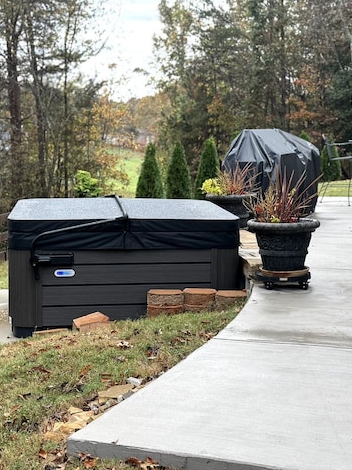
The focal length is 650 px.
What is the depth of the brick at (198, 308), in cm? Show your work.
Opposite edges: (184, 308), (212, 308)
True span ≈ 20.7 cm
Span in the image = 212 − 184 = 28 px
Depth = focal length × true span / span in the image = 650 × 20.7 / 28 = 480.5 cm
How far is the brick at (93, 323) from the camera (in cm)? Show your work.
Opposite edges: (72, 326), (108, 317)
True span ≈ 26.4 cm
Span in the image = √((108 − 72)² + (326 − 317)²) = 37 px
Depth = focal length × true span / span in the image = 650 × 26.4 / 37 = 463.8 cm
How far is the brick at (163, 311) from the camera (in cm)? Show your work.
Opposite edges: (146, 311), (183, 311)
True span ≈ 26.7 cm
Span in the image = 183 − 146 = 37 px
Depth = focal length × true span / span in the image = 650 × 26.7 / 37 = 469.1 cm
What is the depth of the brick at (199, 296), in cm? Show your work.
Opposite edges: (184, 296), (215, 296)
True span ≈ 22.5 cm
Span in the image = 215 − 184 = 31 px
Depth = focal length × true span / span in the image = 650 × 22.5 / 31 = 471.8 cm
